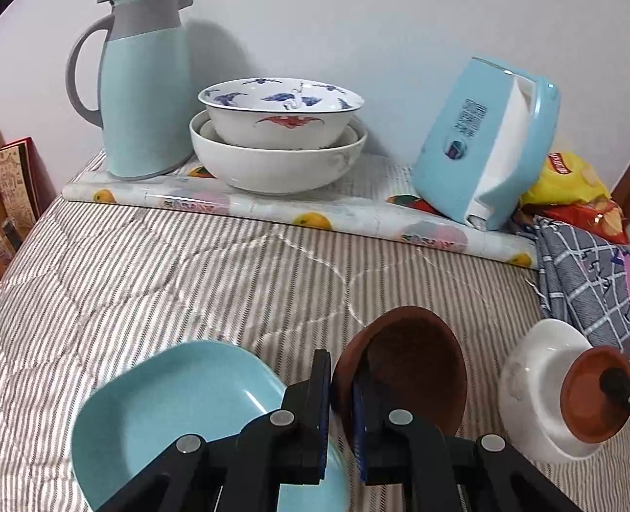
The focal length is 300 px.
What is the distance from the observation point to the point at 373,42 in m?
0.321

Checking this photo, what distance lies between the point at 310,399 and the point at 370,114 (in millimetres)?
408

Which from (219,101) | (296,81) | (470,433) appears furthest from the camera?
(296,81)

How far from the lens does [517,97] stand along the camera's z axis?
218 mm

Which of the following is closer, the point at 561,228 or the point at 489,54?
the point at 561,228

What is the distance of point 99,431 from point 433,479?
180 mm

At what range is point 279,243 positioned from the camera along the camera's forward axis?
28.3 cm

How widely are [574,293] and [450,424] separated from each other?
24.7 centimetres

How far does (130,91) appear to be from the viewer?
0.819 feet

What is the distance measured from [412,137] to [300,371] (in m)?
0.369

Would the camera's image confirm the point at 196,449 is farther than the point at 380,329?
No

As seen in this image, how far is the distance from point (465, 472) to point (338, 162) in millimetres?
261

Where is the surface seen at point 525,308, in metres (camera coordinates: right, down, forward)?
(0.230, 0.053, 0.267)

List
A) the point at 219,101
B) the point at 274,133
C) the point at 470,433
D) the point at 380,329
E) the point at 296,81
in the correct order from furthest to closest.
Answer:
the point at 296,81 > the point at 219,101 > the point at 274,133 > the point at 470,433 > the point at 380,329

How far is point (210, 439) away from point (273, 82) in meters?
0.397

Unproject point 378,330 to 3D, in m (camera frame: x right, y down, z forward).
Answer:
(0.023, 0.027, 0.107)

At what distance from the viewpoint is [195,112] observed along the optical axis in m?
0.344

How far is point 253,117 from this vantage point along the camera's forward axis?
0.780 feet

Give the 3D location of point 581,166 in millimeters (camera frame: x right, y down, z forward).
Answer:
(404, -153, 312)

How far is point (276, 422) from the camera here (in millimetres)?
72

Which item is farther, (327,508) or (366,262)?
(366,262)

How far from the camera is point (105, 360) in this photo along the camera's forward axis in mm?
183

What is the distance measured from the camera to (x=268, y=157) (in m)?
0.243
